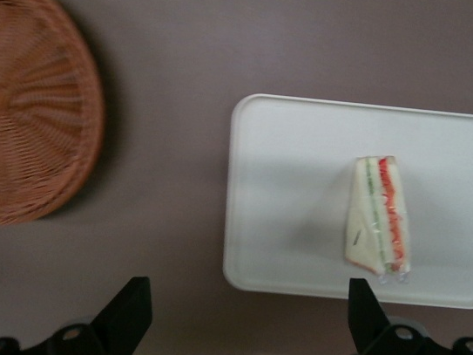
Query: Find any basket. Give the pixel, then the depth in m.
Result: column 40, row 125, 0.416 metres
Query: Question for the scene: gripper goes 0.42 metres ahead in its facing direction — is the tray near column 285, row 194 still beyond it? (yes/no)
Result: no
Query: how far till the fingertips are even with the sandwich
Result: About 0.220 metres.
